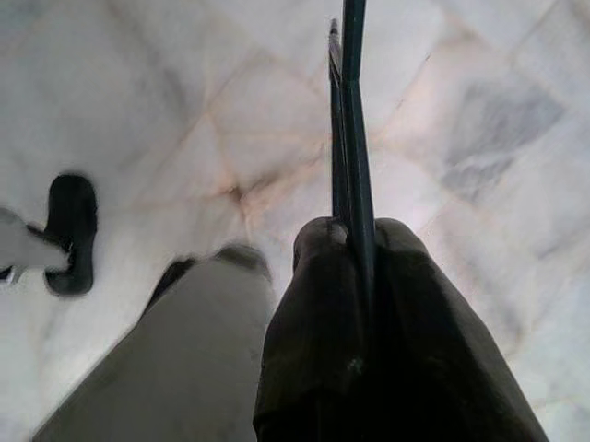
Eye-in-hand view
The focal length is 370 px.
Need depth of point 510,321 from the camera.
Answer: 65.4 centimeters.
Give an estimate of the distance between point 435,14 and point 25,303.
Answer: 81.1 centimeters.
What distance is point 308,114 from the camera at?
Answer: 60.5 centimeters.
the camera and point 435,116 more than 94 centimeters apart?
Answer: No.
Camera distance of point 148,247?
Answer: 58.4 centimeters.
